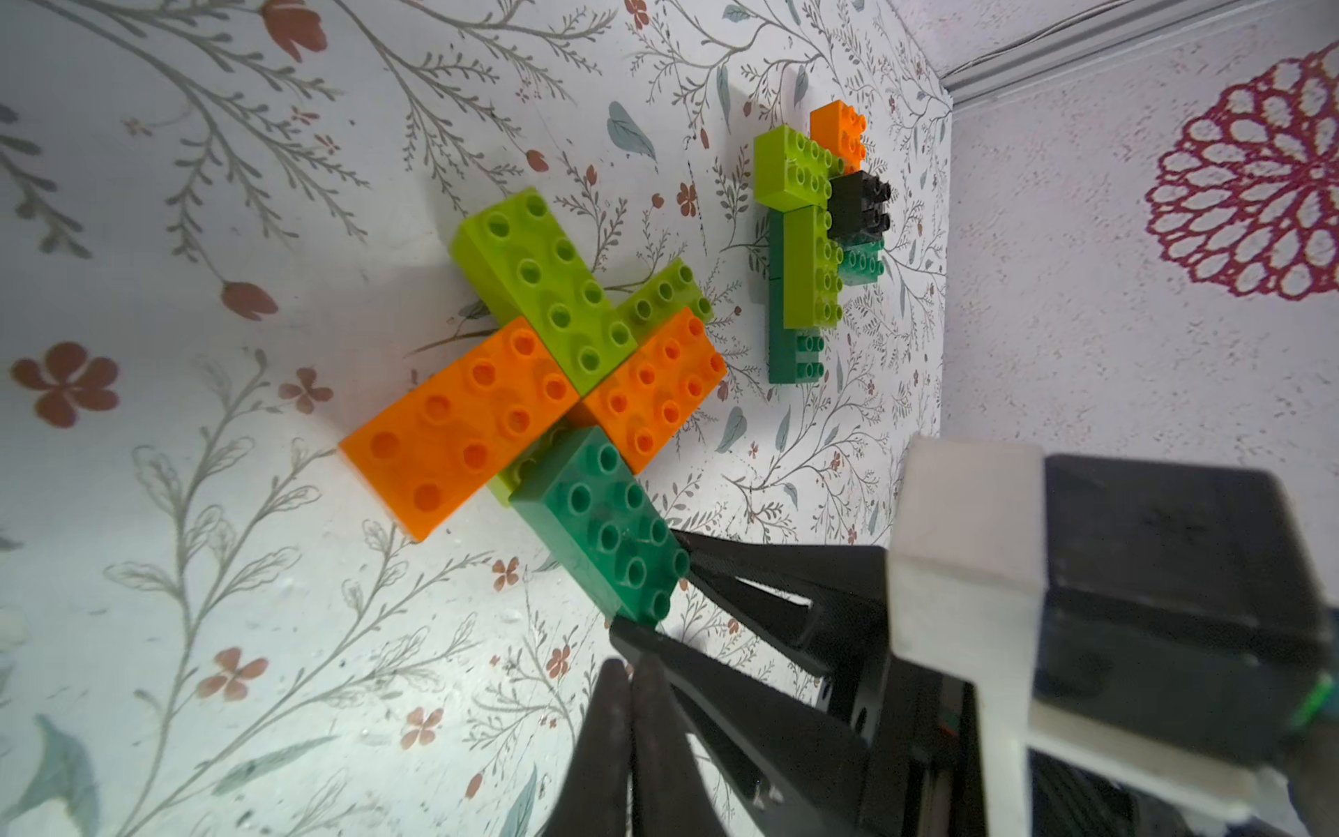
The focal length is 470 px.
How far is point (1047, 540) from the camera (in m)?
0.068
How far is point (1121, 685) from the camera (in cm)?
6.3
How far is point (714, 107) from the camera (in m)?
0.253
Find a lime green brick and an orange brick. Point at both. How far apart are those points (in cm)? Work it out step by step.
Lime green brick: at (513, 251), depth: about 14.6 cm
Orange brick: at (462, 425), depth: about 13.0 cm
Difference across the image: about 5.2 cm
Depth difference = 14.6 - 13.0 = 1.6 cm
Straight-line distance = sqrt(difference across the image^2 + depth difference^2) = sqrt(5.2^2 + 1.6^2) = 5.4 cm
